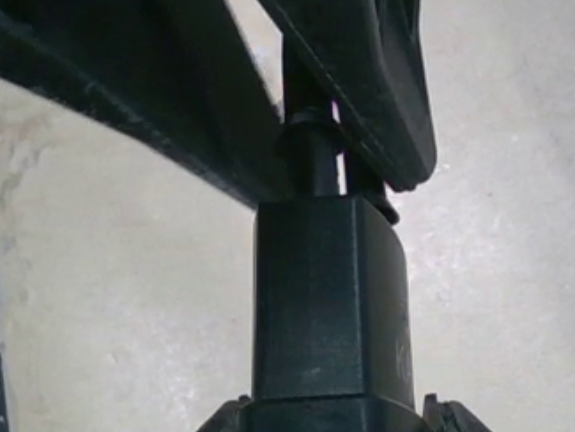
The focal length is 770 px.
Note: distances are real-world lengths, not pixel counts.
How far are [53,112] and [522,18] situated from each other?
285 mm

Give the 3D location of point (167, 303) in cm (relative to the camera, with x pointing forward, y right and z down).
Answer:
(41.7, -6.3, 4.7)

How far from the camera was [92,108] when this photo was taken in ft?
0.409

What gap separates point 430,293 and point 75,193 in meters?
0.217

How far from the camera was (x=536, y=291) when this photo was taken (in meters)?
0.362

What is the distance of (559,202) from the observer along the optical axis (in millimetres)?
374

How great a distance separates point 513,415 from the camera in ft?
1.128

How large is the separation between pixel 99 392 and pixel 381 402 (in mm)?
335

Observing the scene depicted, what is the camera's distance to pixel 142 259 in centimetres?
43.1

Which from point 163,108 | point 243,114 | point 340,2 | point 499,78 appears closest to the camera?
point 340,2

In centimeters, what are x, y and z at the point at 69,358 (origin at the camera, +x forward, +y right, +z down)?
(42.2, -11.6, 7.7)

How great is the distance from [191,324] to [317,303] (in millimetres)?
308

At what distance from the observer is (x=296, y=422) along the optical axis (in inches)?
3.98

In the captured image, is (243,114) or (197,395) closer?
(243,114)

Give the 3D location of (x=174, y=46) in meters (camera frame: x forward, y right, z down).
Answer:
(0.134, -0.019, -0.029)

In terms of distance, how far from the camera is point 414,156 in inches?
5.49

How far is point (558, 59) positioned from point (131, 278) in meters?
0.260

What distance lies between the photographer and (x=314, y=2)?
104 mm

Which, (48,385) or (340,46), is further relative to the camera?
(48,385)

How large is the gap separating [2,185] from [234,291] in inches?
6.66

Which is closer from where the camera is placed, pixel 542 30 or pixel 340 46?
pixel 340 46

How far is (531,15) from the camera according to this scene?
417mm

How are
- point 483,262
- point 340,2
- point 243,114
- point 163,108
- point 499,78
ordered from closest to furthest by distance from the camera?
point 340,2 < point 163,108 < point 243,114 < point 483,262 < point 499,78
